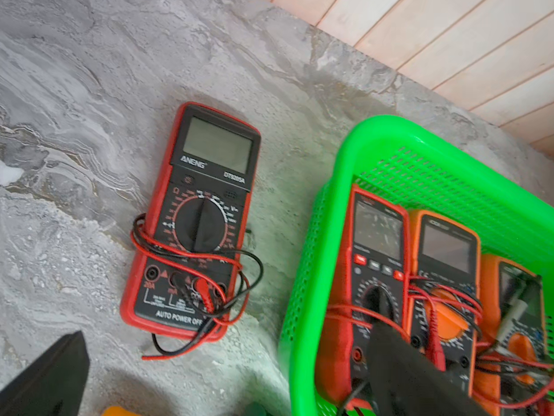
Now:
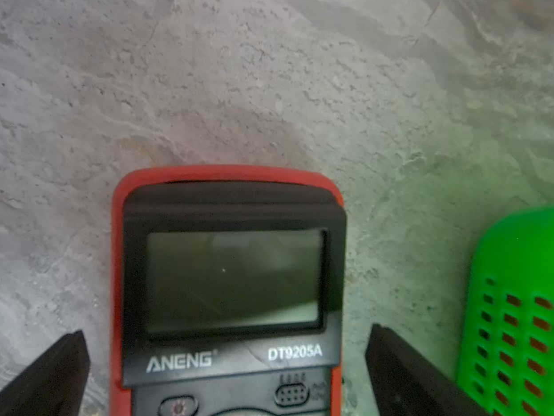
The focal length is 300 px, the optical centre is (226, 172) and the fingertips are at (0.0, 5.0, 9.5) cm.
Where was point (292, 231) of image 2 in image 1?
[240, 137]
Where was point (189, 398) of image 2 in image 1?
[192, 178]
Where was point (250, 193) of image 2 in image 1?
[228, 119]
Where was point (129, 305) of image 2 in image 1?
[178, 138]
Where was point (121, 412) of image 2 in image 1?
[167, 172]
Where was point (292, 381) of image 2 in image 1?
[231, 191]
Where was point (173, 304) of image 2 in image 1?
[194, 143]
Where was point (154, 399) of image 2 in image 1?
[180, 172]
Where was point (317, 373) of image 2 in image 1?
[241, 191]
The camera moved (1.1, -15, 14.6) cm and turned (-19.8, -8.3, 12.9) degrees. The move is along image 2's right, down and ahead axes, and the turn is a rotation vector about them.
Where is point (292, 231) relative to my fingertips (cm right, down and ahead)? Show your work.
In image 1: (240, 137)
Lens distortion: small
Without the rotation = (240, 137) rotated by (19.8, 8.3, -12.9) degrees = (266, 14)
Disparity in y = 14 − 231 = -217 px
Pixels from centre = 14 − 172 = -158 px
Depth = (focal length × move down − pixels from centre × move ahead) / disparity = (300 × (-15) − (-158) × 14.6) / (-217) = (-4500 − (-2306.8)) / (-217) = -2193.2 / (-217) = 10.1 cm
Right of the camera = (x − centre x) × depth / focal length = (292 − 226) × 10.1 / 300 = 2.2 cm
Down from the camera = (y − centre y) × depth / focal length = (231 − 172) × 10.1 / 300 = 2.0 cm
From the fingertips = (right, down, depth) − fingertips = (2.2, 2.0, 10.1) − (0.0, 5.0, 9.5) = (2.2, -3.0, 0.6) cm
Would closing now pinch that exact spot? no
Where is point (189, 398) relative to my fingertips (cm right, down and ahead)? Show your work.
In image 1: (192, 178)
Lens distortion: small
Without the rotation = (192, 178) rotated by (19.8, 8.3, -12.9) degrees = (225, 75)
Disparity in y = 75 − 398 = -323 px
Pixels from centre = 75 − 172 = -97 px
Depth = (focal length × move down − pixels from centre × move ahead) / disparity = (300 × (-15) − (-97) × 14.6) / (-323) = (-4500 − (-1416.2)) / (-323) = -3083.8 / (-323) = 9.5 cm
Right of the camera ≈ -1.2 cm
Down from the camera ≈ 6.7 cm
From the fingertips = (right, down, depth) − fingertips = (-1.2, 6.7, 9.5) − (0.0, 5.0, 9.5) = (-1.2, 1.7, 0.0) cm
Would closing now pinch that exact spot? maybe
